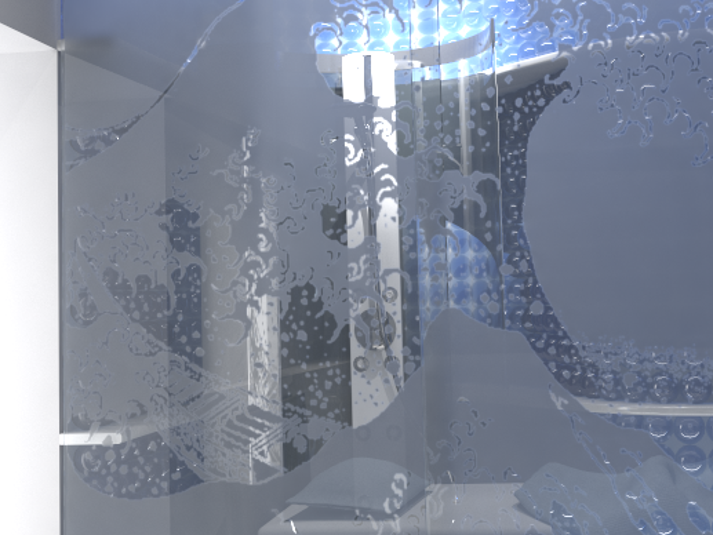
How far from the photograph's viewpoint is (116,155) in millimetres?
3516

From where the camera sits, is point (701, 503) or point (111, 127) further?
point (111, 127)

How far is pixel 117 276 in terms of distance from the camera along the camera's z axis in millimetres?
3508

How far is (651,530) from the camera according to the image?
3.21 meters

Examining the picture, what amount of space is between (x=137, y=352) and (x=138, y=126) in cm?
64

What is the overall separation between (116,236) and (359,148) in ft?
2.42

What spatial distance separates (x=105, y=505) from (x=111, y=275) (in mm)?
637

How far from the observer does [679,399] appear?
320cm

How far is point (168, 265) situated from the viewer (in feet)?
11.4

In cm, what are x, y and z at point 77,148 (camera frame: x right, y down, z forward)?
(-80, -34, 354)

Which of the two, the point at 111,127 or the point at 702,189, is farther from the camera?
the point at 111,127

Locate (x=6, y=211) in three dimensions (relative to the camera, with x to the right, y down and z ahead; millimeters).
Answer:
(-1009, -164, 3598)

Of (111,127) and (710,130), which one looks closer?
(710,130)

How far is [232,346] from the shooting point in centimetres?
345

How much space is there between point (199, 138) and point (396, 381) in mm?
878

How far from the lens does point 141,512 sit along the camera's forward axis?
11.4 feet

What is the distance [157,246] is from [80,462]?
2.10 ft

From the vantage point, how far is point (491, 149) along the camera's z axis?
3294 mm

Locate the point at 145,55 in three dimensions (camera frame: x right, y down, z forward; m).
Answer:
(-0.60, -0.61, 3.50)

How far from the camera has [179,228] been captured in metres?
3.48

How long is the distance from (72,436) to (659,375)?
163 centimetres
